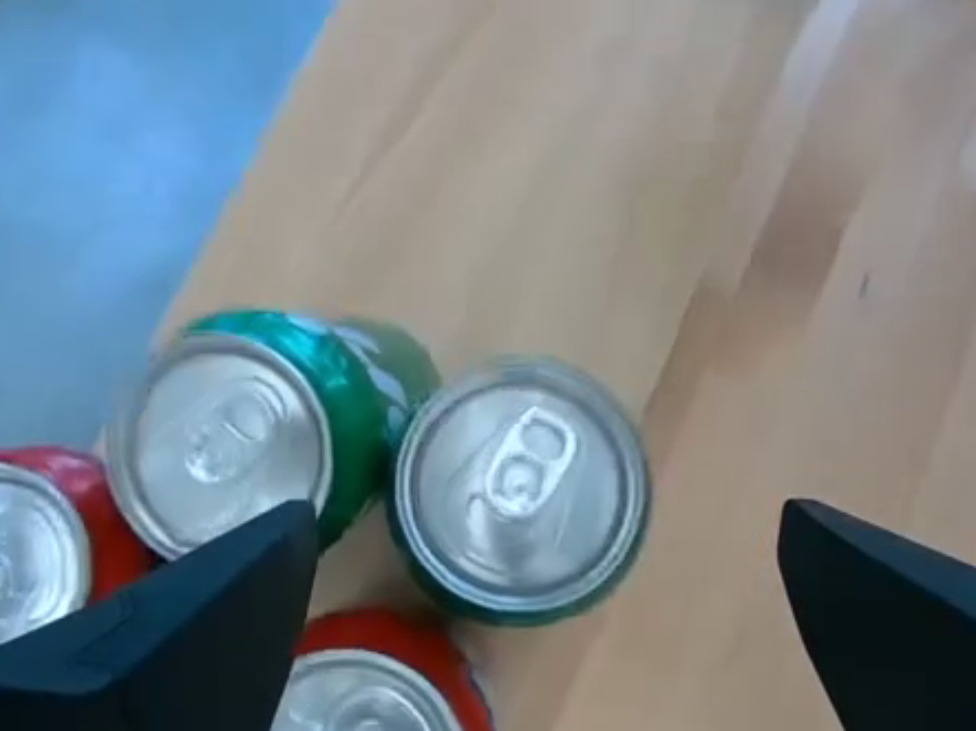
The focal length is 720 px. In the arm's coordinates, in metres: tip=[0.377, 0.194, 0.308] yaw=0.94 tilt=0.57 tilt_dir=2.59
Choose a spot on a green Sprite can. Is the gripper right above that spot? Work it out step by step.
Green Sprite can: at (522, 489)
Going straight down, the gripper lands at: (531, 540)
Offset right in the image ≈ -0.002 m
Offset up in the image ≈ 0.011 m
Image right, in the arm's axes = (cos(yaw), sin(yaw)) = (cos(0.94), sin(0.94)) = (0.590, 0.808)
Image up, in the arm's axes = (-sin(yaw), cos(yaw)) = (-0.808, 0.590)
Move = offset right × image right + offset up × image up = -0.002 × (0.590, 0.808) + 0.011 × (-0.808, 0.590) = (-0.010, 0.005) m
Goal = tip + move = (0.377, 0.194) + (-0.010, 0.005) = (0.367, 0.199) m
Length of the move = √((-0.010)² + 0.005²) = 0.011 m
Lined up (within 0.02 m)? 0.011 < 0.02, so yes
